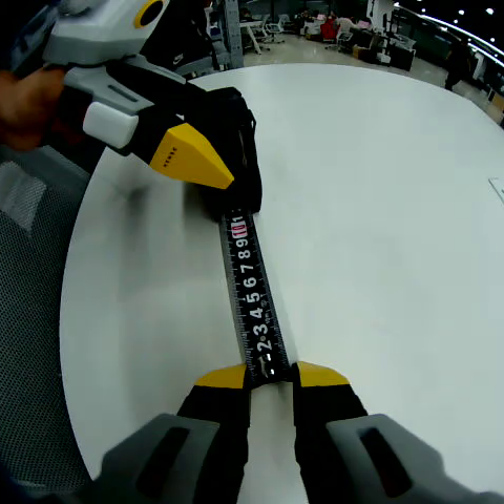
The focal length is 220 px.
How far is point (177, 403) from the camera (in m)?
0.114
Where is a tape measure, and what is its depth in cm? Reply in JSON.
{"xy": [254, 315], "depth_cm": 12.5}
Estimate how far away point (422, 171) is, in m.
0.199
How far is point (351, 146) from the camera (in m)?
0.213
